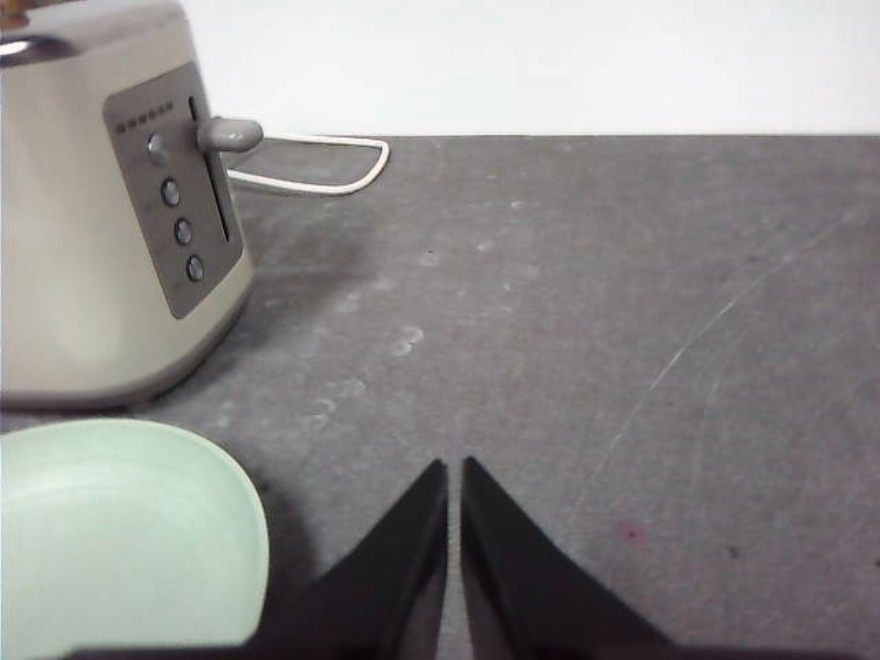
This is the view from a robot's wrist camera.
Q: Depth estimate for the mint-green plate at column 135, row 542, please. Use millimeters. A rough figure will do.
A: 256
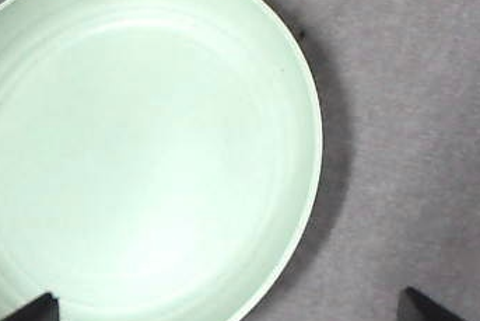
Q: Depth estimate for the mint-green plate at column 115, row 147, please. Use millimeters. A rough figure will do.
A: 311
